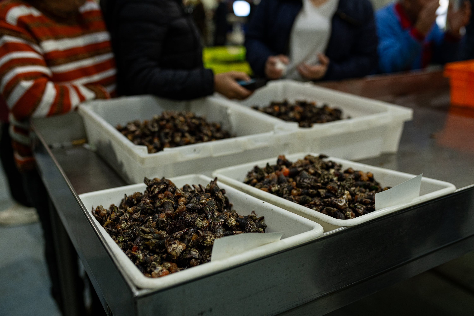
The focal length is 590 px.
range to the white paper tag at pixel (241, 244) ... 1.10 m
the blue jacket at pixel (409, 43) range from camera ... 2.48 m
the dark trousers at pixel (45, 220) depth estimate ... 1.84 m
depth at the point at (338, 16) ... 2.20 m
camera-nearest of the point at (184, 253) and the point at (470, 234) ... the point at (184, 253)
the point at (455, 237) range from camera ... 1.34 m
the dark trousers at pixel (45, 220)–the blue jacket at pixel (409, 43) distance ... 1.62 m
